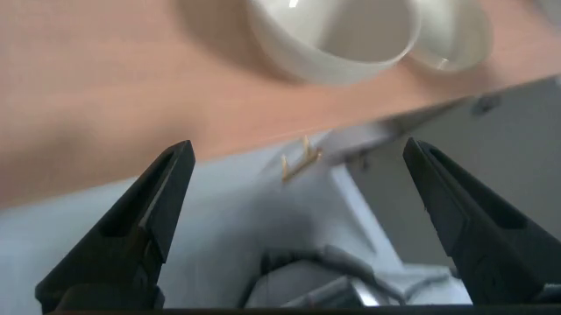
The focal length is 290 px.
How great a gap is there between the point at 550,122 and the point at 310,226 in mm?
704

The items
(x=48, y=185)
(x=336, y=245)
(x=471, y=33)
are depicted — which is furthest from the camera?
(x=336, y=245)

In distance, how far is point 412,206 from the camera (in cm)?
80.5

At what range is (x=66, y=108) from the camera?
0.182 meters

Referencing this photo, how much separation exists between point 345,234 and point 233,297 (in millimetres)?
453

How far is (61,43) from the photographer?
0.196m

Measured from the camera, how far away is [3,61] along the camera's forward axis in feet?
0.589

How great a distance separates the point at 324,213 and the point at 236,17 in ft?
2.850

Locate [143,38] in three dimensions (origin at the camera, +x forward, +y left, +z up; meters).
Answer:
(0.219, 0.106, 0.096)

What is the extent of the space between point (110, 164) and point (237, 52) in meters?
0.137

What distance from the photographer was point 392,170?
818 millimetres

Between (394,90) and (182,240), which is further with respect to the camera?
(182,240)

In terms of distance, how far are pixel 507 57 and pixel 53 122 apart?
1.773 feet

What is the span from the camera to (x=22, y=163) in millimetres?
163

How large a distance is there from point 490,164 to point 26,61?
28.16 inches

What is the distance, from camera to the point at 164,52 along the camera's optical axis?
221 millimetres

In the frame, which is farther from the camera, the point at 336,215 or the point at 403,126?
the point at 336,215

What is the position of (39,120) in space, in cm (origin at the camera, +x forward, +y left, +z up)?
(17.4, 14.9, 2.6)

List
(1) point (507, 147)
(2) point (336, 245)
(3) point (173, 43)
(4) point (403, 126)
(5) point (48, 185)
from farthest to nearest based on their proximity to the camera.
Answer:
1. (2) point (336, 245)
2. (4) point (403, 126)
3. (1) point (507, 147)
4. (3) point (173, 43)
5. (5) point (48, 185)

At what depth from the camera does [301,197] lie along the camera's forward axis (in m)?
1.018

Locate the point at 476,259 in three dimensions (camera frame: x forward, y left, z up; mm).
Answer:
(83, -58, -29)

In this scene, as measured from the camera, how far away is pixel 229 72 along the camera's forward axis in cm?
23.4

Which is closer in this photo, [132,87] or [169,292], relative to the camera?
[132,87]
